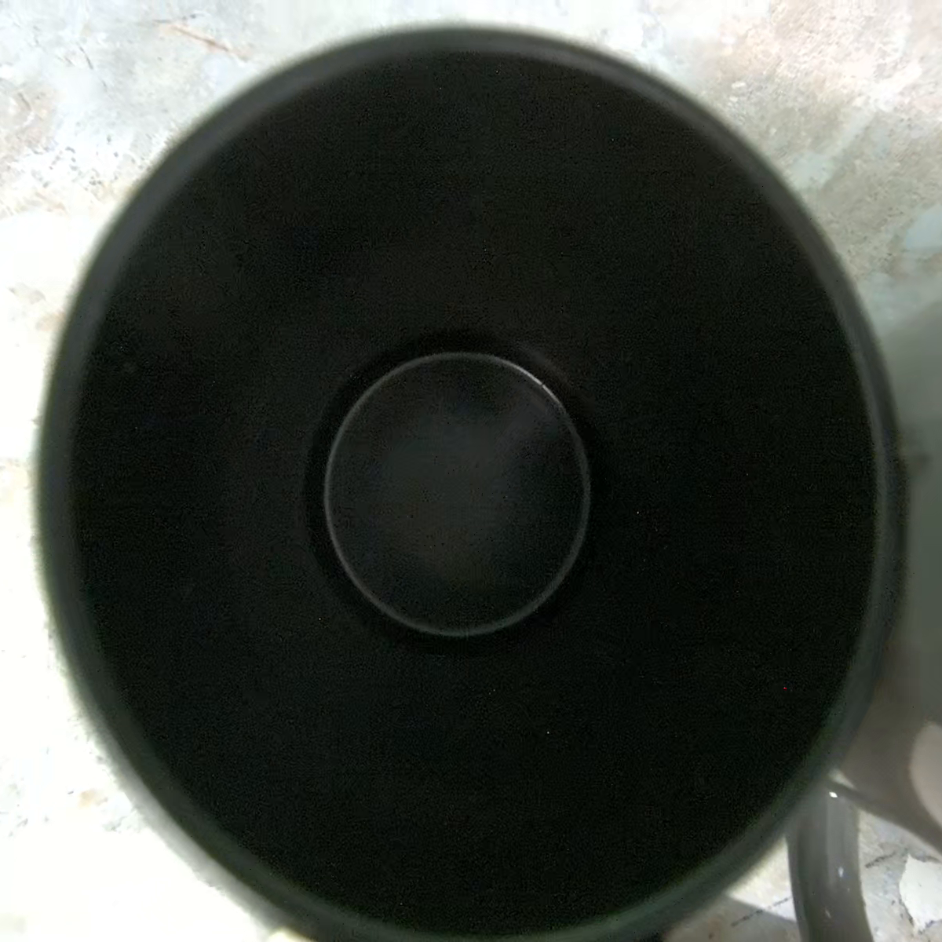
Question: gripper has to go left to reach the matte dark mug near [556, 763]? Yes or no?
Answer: No.

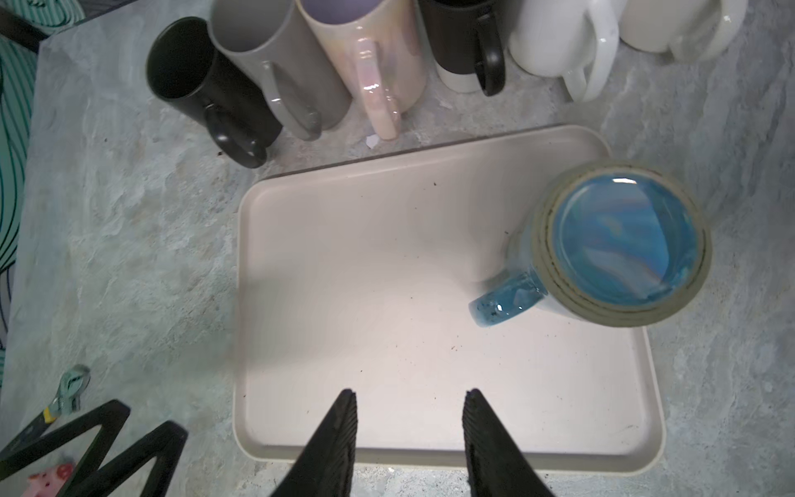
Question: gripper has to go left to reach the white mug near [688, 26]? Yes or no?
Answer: No.

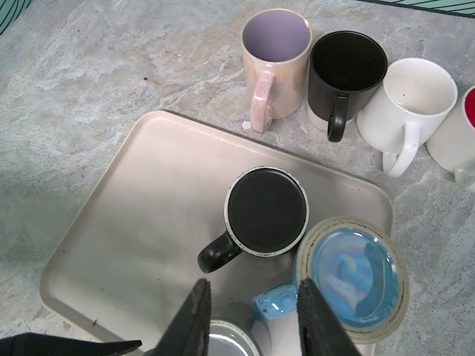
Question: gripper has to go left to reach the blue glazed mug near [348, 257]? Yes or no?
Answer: No.

